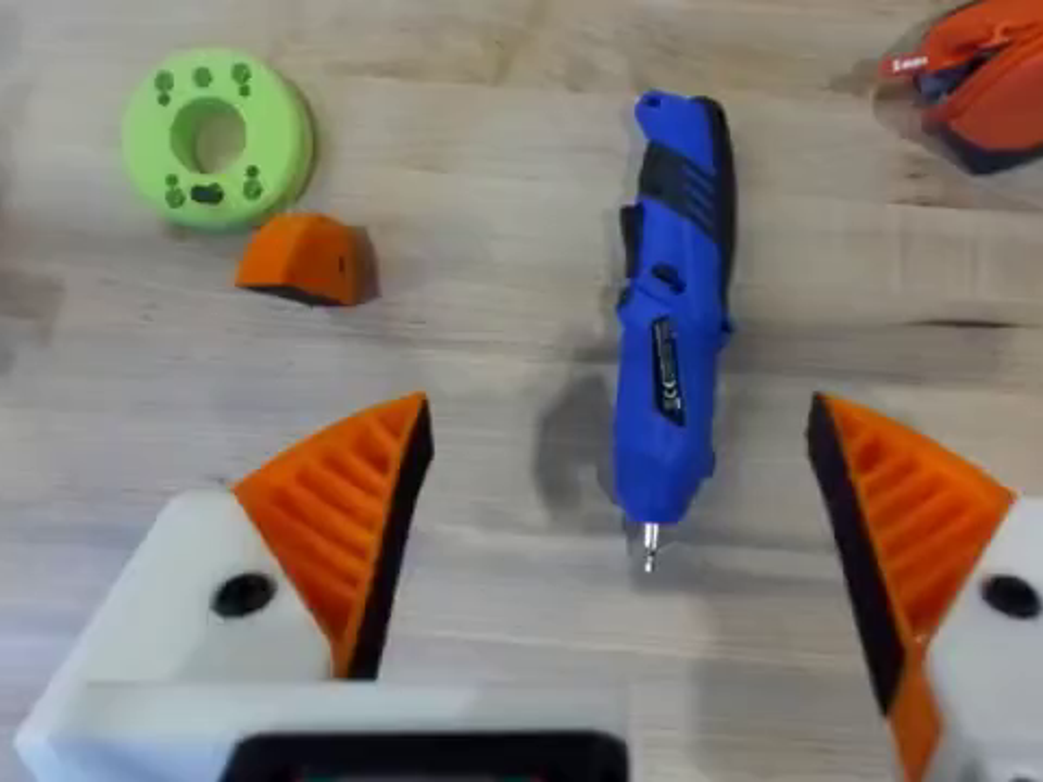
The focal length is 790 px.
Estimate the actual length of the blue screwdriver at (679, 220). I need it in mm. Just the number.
198

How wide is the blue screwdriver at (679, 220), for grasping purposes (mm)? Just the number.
50

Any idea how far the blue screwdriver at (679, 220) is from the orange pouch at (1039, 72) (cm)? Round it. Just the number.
16

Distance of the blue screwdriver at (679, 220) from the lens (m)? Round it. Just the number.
0.37

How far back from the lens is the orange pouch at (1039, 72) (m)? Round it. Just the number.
0.32

